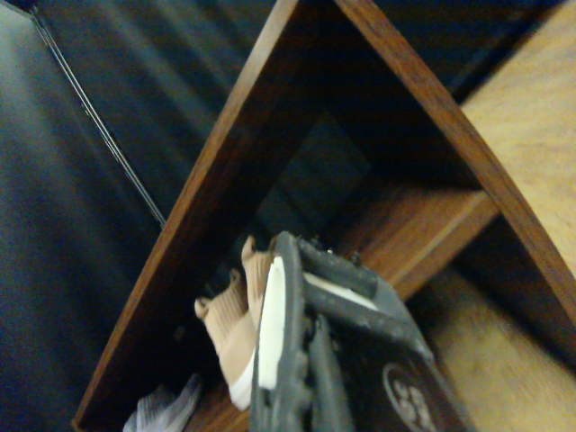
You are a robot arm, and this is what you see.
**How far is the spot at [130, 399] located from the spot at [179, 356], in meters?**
0.068

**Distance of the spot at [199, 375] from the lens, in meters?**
0.326

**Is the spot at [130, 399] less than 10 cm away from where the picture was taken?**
No.

